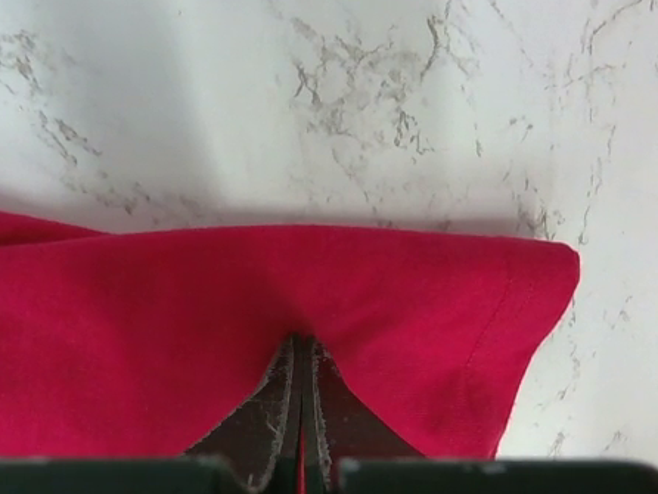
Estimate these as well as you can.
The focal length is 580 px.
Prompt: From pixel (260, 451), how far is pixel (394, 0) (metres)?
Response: Close to 0.109 m.

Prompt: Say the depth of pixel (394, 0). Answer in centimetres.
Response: It's about 14.0 cm away.

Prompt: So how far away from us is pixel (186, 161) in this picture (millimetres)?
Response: I'd estimate 129 mm.

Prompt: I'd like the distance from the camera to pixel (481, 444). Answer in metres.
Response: Looks like 0.181 m.

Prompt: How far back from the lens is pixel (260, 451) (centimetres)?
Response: Pixel (260, 451) sits about 7.8 cm away.

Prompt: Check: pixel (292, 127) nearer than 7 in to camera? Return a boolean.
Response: True

